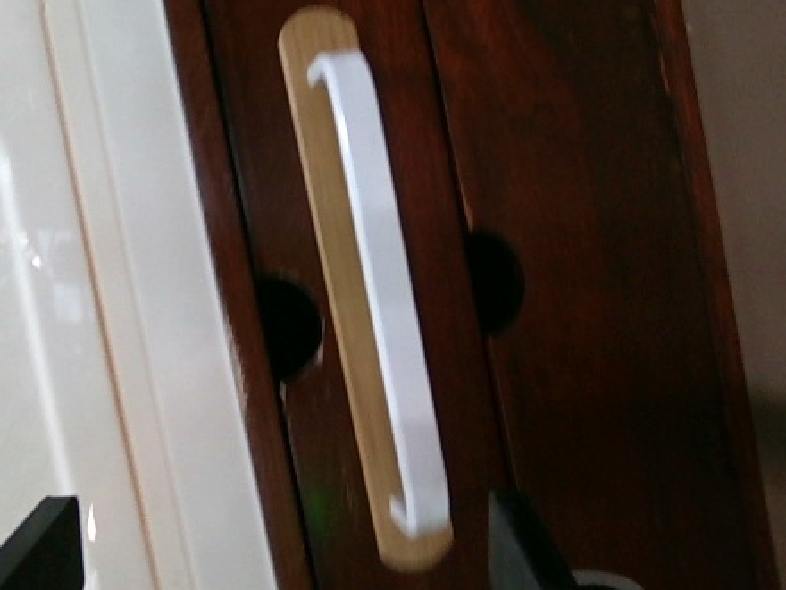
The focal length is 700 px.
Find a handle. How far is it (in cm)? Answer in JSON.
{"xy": [381, 308], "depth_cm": 21.9}
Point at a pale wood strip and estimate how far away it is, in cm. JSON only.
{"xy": [333, 274], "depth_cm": 24.4}
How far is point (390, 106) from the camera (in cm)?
25.1
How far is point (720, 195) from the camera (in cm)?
27.6
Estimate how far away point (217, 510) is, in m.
0.241
